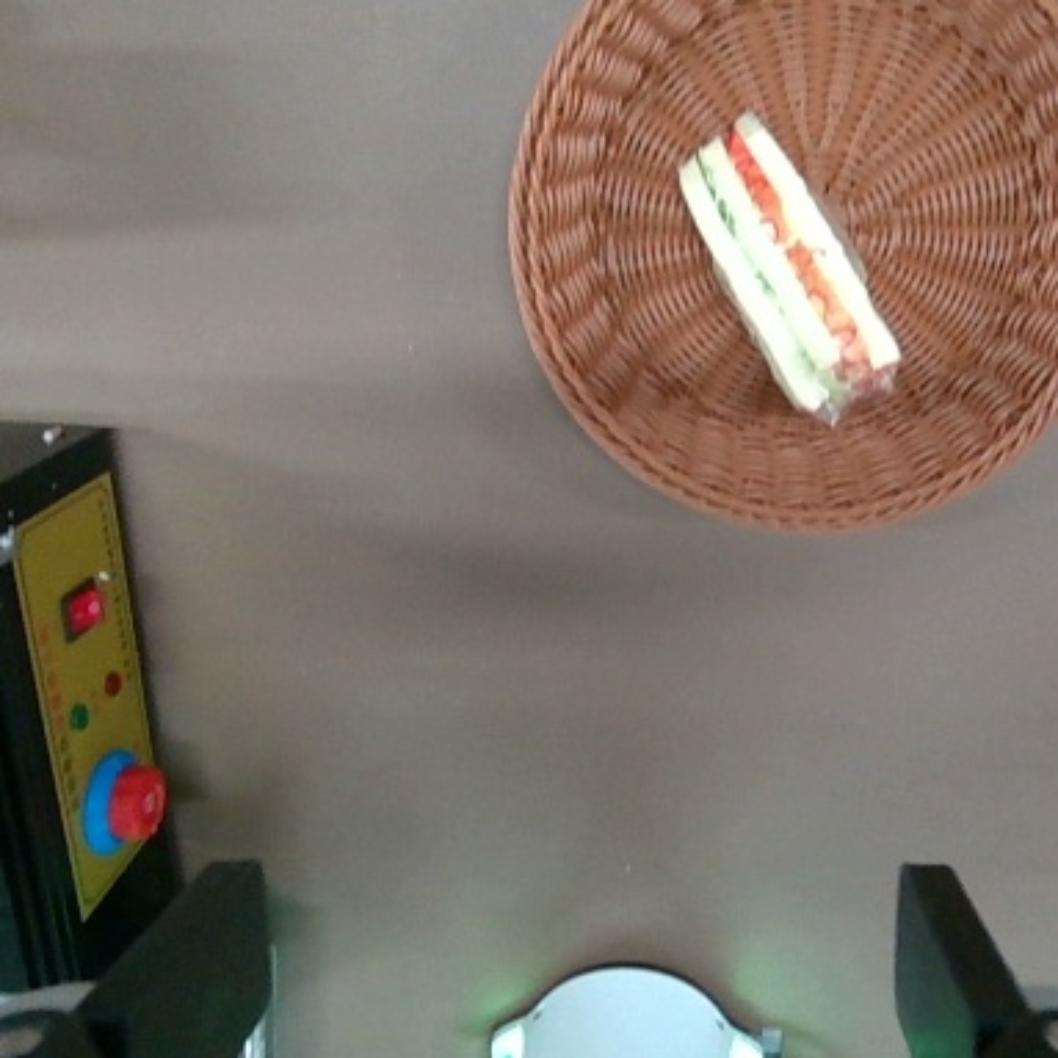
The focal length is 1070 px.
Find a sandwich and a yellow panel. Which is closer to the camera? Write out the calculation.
Sandwich: at (788, 266), depth ≈ 46.7 cm
Yellow panel: at (73, 716), depth ≈ 56.4 cm
Depths: 46.7 < 56.4
Answer: sandwich
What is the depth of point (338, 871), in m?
0.70
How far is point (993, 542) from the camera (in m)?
0.61
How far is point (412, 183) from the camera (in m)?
0.55
